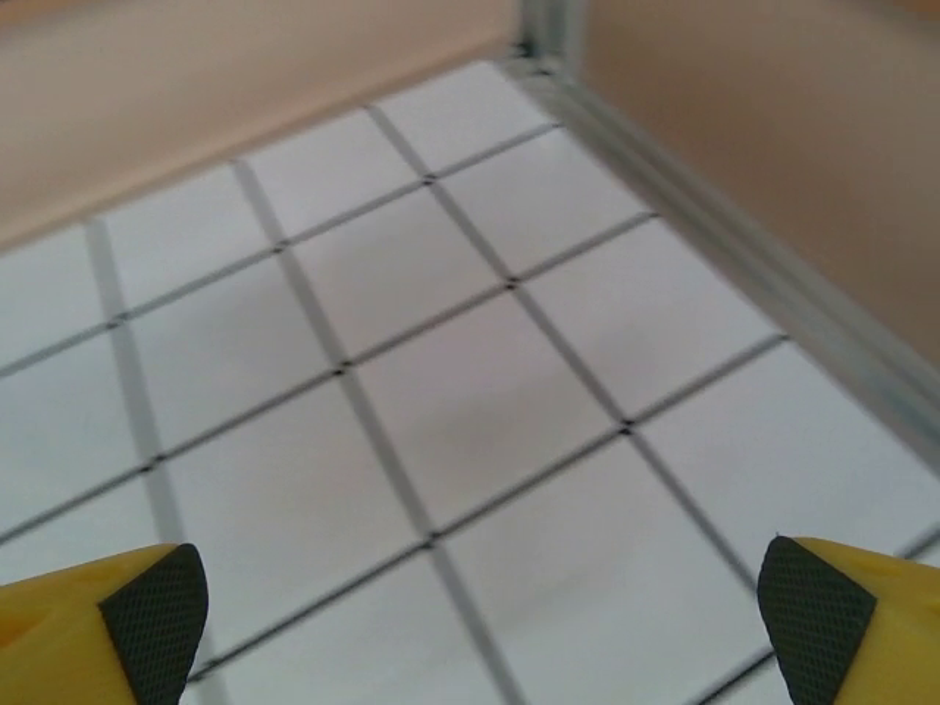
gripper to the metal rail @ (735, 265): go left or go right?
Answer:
Right, that's it.
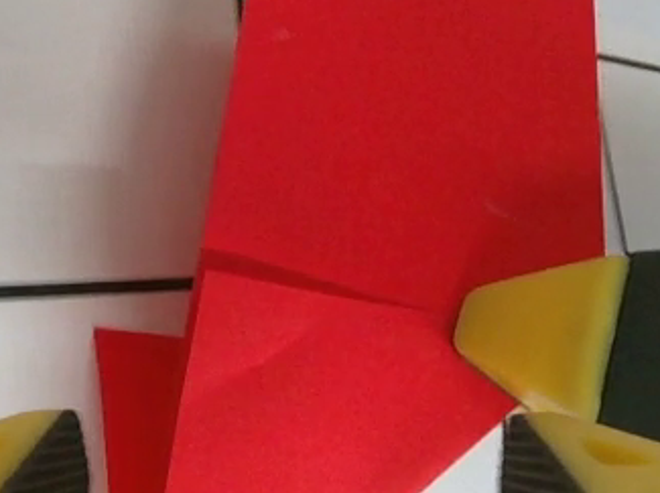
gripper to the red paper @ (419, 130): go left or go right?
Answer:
Right, that's it.
